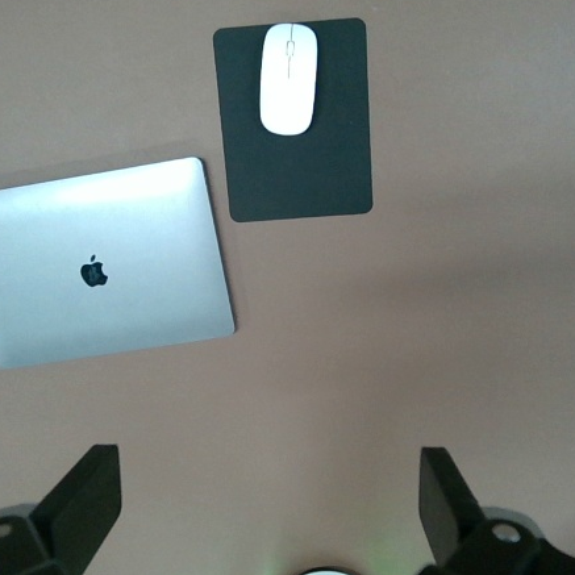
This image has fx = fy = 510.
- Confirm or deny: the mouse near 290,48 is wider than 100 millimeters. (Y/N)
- N
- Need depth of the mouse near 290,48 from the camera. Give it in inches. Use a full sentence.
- Measured from the camera, the mouse near 290,48 is 21.0 inches away.
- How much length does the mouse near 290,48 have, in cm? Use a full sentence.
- Tip to tip, the mouse near 290,48 measures about 11.3 centimeters.
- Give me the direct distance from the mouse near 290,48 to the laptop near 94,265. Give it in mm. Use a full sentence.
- Measured in 3D, the distance from the mouse near 290,48 to the laptop near 94,265 is 329 millimeters.
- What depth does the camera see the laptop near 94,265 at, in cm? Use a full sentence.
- Along the camera's viewing axis, the laptop near 94,265 is 59.6 centimeters out.
